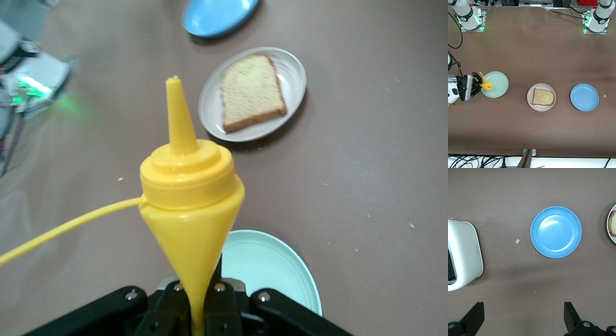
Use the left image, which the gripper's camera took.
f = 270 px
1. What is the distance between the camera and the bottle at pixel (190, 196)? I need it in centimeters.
It's roughly 9.2 cm from the lens.
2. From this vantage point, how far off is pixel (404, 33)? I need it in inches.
16.8 in or so.
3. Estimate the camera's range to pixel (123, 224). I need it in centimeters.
Maybe 51.8 cm.
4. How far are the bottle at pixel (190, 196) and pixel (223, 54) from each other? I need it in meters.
Close to 0.563 m.
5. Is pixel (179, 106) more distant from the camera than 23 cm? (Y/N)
N.
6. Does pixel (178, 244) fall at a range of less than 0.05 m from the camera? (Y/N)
N.
